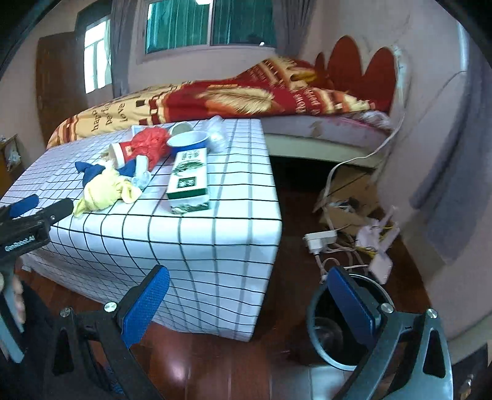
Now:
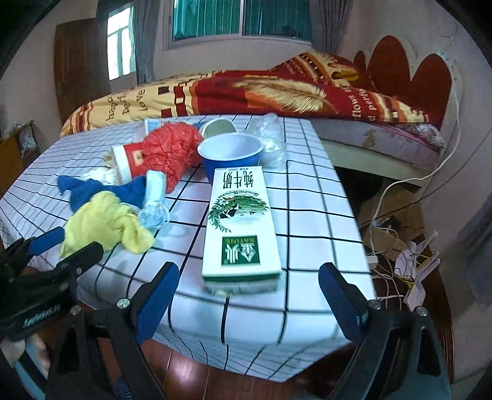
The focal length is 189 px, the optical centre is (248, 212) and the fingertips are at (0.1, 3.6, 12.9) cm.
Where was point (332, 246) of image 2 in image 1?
[250, 188]
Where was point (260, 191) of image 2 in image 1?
[202, 159]
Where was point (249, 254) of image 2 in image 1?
[191, 183]
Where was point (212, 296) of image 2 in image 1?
[173, 214]
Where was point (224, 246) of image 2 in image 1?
[179, 182]
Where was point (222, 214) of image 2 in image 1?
[179, 170]
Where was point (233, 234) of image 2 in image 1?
[184, 177]
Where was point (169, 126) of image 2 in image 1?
[149, 129]
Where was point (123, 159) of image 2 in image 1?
[119, 151]
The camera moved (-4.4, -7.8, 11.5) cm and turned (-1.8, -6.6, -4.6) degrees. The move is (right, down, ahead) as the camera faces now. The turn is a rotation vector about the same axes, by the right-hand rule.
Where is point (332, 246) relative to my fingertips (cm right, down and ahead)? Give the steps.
In image 1: (250, 188)
Lens distortion: small
Without the rotation = (250, 188) rotated by (1.8, 6.6, 4.6) degrees = (274, 183)
Disparity in y = 183 - 246 = -63 px
Pixels from centre = 183 - 212 = -29 px
Depth = (focal length * move down - pixels from centre * move ahead) / disparity = (189 * (-7.8) - (-29) * 11.5) / (-63) = (-1474.2 - (-333.5)) / (-63) = -1140.7 / (-63) = 18.1 cm
Right of the camera ~ 8.8 cm
Down from the camera ~ 3.6 cm
From the fingertips = (right, down, depth) - fingertips = (8.8, 3.6, 18.1) - (0.1, 3.6, 12.9) = (8.7, 0.0, 5.2) cm
Would closing now pinch that exact spot? no
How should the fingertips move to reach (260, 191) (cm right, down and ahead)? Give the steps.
In image 1: (202, 159)
Lens distortion: too large to triangulate
Depth ~ 17.1 cm
Right of the camera = (x - centre x) * depth / focal length = (260 - 248) * 17.1 / 189 = 1.1 cm
Down from the camera = (y - centre y) * depth / focal length = (191 - 212) * 17.1 / 189 = -1.9 cm
From the fingertips = (right, down, depth) - fingertips = (1.1, -1.9, 17.1) - (0.1, 3.6, 12.9) = (1.0, -5.5, 4.2) cm
Would closing now pinch that exact spot? no
